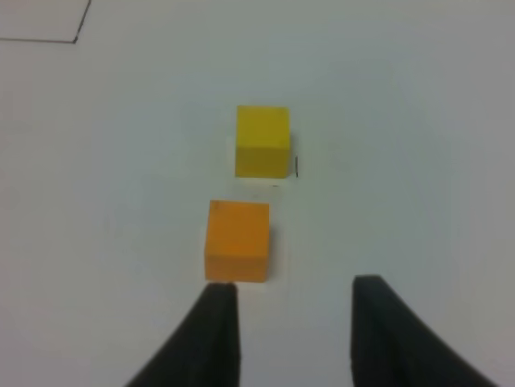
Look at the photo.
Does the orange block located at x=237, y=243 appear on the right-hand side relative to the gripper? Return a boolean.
false

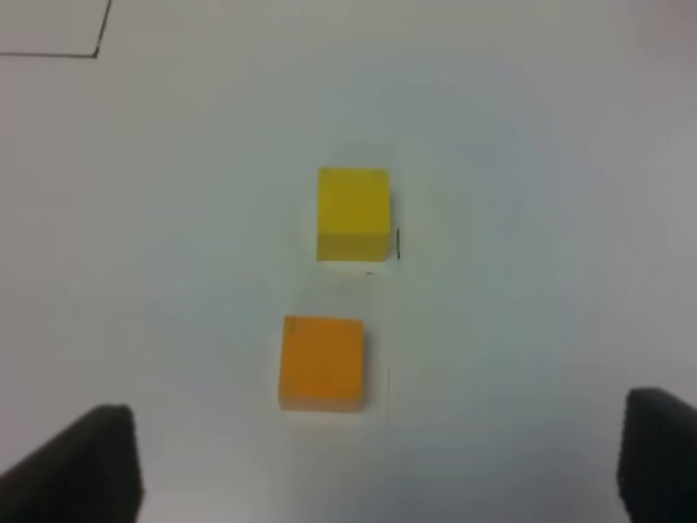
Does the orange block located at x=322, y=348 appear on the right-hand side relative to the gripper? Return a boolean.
false

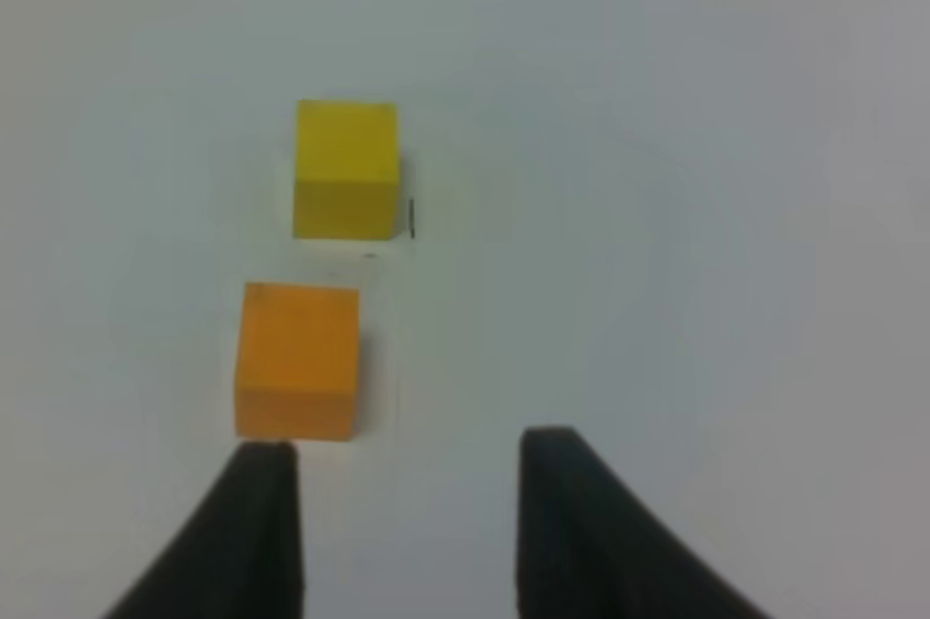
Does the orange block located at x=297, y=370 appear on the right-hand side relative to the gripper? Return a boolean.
false

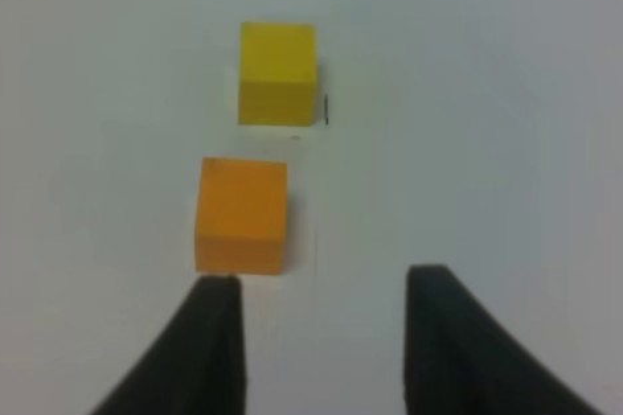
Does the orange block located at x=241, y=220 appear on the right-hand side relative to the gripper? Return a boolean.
false

